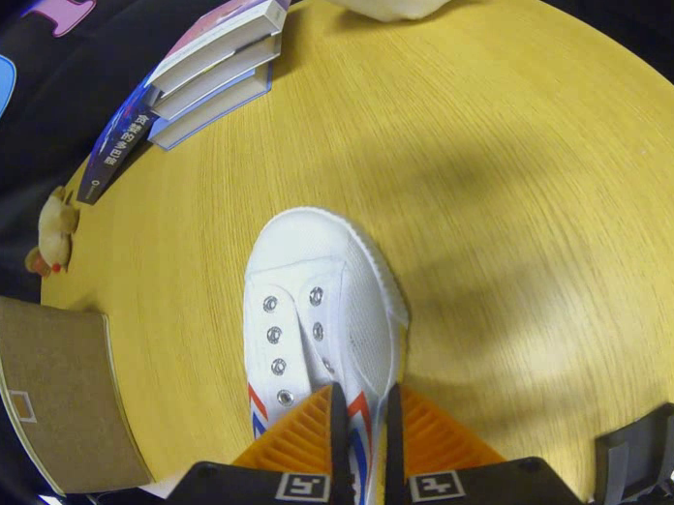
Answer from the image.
Operator: Quick check: how far is the white shoe at (322, 311) from the wooden tabletop at (515, 177), in metres? Answer in JSON.
Robot: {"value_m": 0.137}
Operator: Is the camera more than 0.089 meters away from the white shoe at (322, 311)? Answer in JSON.
Robot: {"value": true}
Operator: Which is the far one, the surface at (131, 262) or the wooden tabletop at (515, 177)? Answer in JSON.
Robot: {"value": "surface at (131, 262)"}
